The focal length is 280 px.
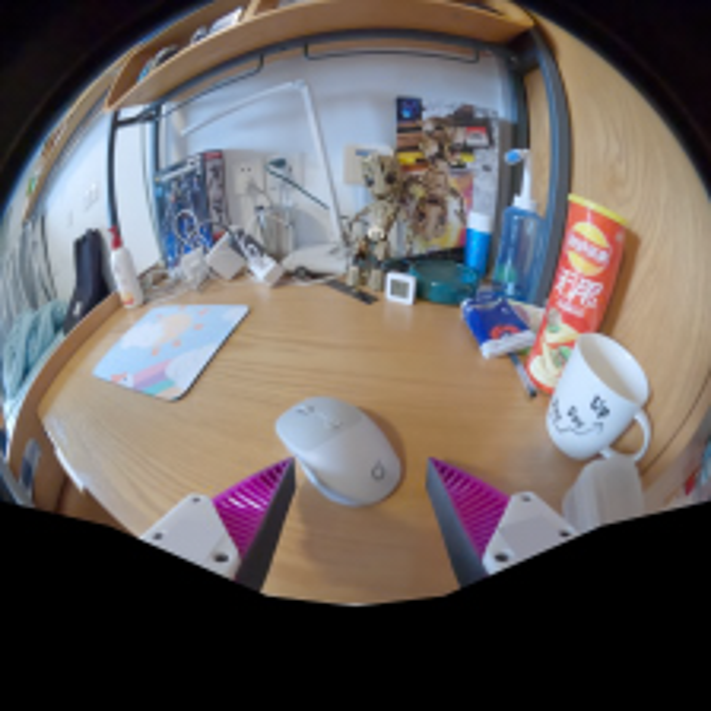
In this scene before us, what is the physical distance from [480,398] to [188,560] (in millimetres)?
271

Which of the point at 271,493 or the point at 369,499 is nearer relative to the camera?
the point at 271,493

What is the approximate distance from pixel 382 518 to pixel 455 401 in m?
0.136

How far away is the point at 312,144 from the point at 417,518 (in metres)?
0.639

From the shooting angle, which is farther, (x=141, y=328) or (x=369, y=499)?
(x=141, y=328)

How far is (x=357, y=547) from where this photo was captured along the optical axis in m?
0.155

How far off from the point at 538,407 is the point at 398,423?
0.500 feet

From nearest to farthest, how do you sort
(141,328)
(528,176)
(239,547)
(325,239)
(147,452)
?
(239,547) → (147,452) → (528,176) → (141,328) → (325,239)

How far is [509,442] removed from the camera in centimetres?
21.3

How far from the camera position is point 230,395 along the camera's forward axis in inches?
10.64

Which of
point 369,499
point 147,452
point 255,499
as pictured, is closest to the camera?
point 255,499

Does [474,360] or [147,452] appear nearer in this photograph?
[147,452]

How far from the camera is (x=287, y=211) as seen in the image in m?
0.503

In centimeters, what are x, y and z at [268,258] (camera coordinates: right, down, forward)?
(-15.8, -17.3, 46.3)

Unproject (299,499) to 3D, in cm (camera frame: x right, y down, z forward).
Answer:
(-4.2, 10.8, 18.4)

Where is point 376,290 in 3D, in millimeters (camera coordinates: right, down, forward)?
(33, -105, 444)

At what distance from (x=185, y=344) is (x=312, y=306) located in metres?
0.200

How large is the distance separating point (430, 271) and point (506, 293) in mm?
139

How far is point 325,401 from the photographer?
8.73 inches

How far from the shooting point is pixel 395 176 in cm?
38.8

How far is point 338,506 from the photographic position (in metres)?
0.181

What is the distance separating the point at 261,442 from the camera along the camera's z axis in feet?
0.740

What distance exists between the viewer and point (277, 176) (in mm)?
433
